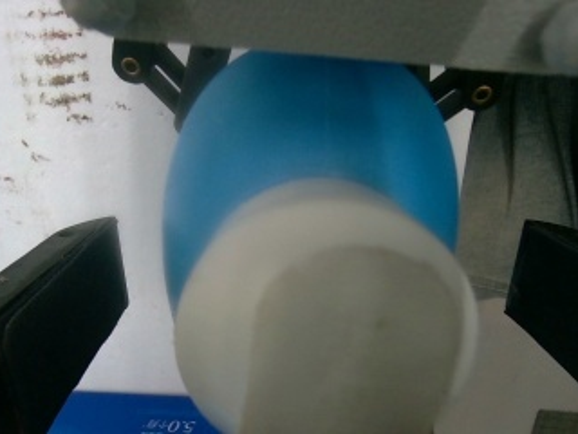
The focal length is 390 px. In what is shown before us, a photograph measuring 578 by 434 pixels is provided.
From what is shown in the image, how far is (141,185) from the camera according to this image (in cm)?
23.6

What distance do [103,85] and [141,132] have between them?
0.108ft

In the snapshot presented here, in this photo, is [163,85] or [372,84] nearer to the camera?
[372,84]

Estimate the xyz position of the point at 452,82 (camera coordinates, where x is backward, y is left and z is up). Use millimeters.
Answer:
(-115, -47, 39)

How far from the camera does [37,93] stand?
21.9cm

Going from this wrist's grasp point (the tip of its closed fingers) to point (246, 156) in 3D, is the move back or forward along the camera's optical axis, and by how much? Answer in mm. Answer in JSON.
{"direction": "back", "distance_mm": 24}

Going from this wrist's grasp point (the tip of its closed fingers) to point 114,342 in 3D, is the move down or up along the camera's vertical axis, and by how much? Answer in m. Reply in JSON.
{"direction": "down", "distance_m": 0.081}

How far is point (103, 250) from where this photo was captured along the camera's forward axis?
0.272ft

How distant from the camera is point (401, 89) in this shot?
0.09 metres

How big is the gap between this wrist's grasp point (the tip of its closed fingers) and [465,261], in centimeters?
30.9

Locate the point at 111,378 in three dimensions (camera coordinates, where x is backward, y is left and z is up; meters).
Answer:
(-0.275, 0.128, -0.116)

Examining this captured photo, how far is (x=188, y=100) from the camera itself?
11.1 cm

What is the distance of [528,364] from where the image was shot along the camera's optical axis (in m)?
1.05

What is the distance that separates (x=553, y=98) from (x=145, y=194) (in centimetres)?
35.3

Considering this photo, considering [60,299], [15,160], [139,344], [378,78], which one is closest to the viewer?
[60,299]

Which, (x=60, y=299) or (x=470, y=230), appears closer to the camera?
(x=60, y=299)

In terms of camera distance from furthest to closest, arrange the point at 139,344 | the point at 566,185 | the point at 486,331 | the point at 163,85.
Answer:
the point at 486,331
the point at 566,185
the point at 139,344
the point at 163,85

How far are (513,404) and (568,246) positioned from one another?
126.9 cm

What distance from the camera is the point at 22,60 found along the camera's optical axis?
0.700 ft

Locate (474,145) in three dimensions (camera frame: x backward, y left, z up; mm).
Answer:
(-379, -177, 68)

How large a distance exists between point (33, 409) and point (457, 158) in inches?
9.32

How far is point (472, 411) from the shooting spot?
3.607 feet

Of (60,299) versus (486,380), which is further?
(486,380)

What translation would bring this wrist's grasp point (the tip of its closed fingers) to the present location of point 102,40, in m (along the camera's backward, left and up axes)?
(-0.100, 0.111, 0.105)

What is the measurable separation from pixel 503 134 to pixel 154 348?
35.4 cm

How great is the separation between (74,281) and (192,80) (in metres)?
0.06

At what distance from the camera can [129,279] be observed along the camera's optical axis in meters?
0.25
